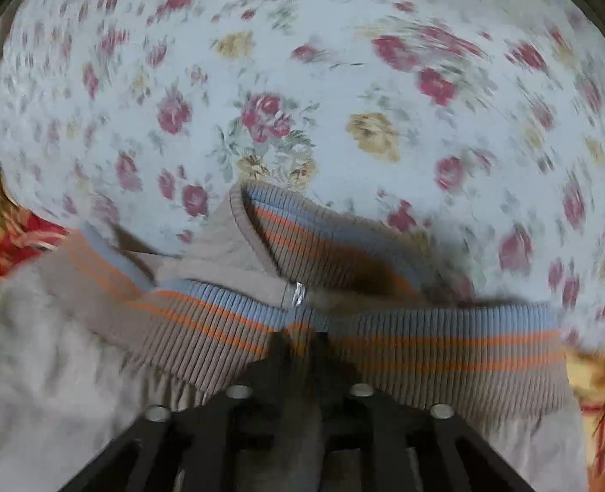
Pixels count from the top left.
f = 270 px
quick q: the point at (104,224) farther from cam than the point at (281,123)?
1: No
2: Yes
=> 2
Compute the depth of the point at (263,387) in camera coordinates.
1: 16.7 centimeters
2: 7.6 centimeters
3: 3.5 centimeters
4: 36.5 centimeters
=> 2
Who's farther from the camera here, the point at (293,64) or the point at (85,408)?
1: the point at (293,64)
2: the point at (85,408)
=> 1
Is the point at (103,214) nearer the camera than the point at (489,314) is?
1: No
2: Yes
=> 1
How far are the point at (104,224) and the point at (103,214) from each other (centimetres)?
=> 0.9 centimeters.
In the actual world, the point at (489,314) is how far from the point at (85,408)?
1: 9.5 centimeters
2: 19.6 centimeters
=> 2
